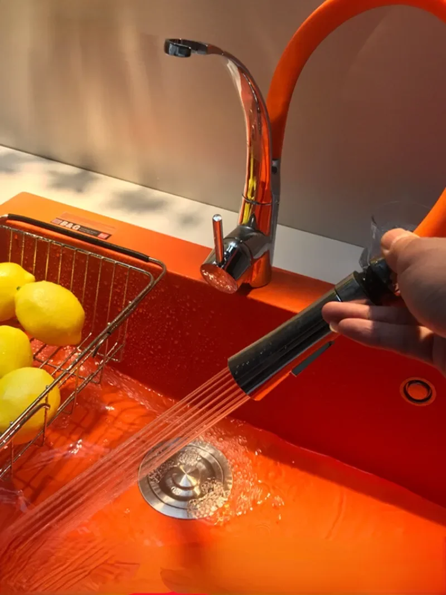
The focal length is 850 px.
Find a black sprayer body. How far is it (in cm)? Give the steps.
Location: (305, 330)
Edges: (237, 383), (388, 267)
Apparent span = √((388 − 237)² + (383 − 267)²) = 190 px
Real span ≈ 16.6 cm
Distance = focal length × real span ÷ apparent span = 850 × 16.6 ÷ 190 = 74.3 cm
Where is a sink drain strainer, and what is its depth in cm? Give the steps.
Location: (188, 482)
Edges: (143, 496), (230, 469)
Apparent span = √((230 − 143)² + (496 − 469)²) = 91 px
Real span ≈ 10.9 cm
Distance = focal length × real span ÷ apparent span = 850 × 10.9 ÷ 91 = 101.8 cm
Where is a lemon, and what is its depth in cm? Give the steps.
Location: (50, 313)
Edges: (18, 290), (81, 335)
Apparent span = √((81 − 18)² + (335 − 290)²) = 77 px
Real span ≈ 8.4 cm
Distance = focal length × real span ÷ apparent span = 850 × 8.4 ÷ 77 = 92.7 cm
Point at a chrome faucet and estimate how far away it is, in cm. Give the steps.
Location: (257, 191)
Edges: (232, 55), (251, 285)
Apparent span = √((251 − 232)² + (285 − 55)²) = 231 px
Real span ≈ 25.0 cm
Distance = focal length × real span ÷ apparent span = 850 × 25.0 ÷ 231 = 92.0 cm
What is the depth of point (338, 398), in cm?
99.4
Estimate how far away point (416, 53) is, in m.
0.964
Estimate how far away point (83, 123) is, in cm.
119.5
